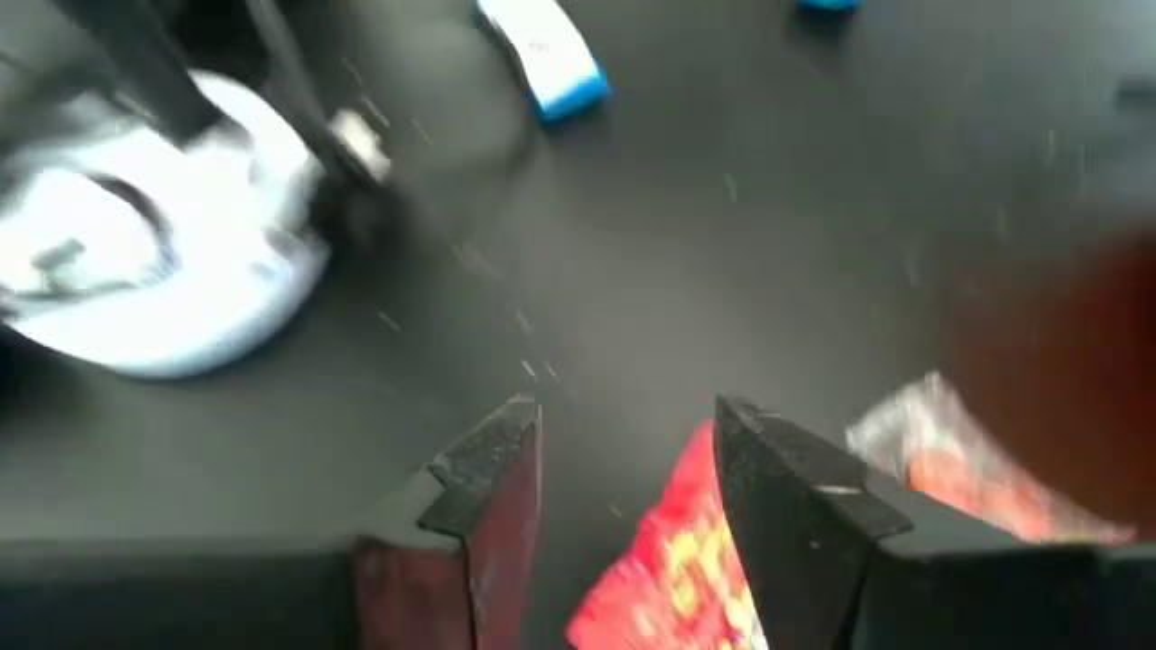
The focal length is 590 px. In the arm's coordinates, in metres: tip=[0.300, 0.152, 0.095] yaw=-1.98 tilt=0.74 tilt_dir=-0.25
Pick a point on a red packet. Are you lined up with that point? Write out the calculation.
Red packet: at (678, 560)
Spot straight below the gripper: (650, 478)
Gap right in the image ≈ 0.008 m
Gap up in the image ≈ -0.027 m
Image right, in the arm's axes = (cos(yaw), sin(yaw)) = (cos(-1.98), sin(-1.98)) = (-0.398, -0.917)
Image up, in the arm's axes = (-sin(yaw), cos(yaw)) = (0.917, -0.398)
Move = gap right × image right + gap up × image up = 0.008 × (-0.398, -0.917) + (-0.027) × (0.917, -0.398) = (-0.028, 0.003) m
Target = tip + move = (0.300, 0.152) + (-0.028, 0.003) = (0.272, 0.155) m
Distance to move = √((-0.028)² + 0.003²) = 0.028 m
Lined up (within 0.02 m)? 0.028 ≥ 0.02, so no
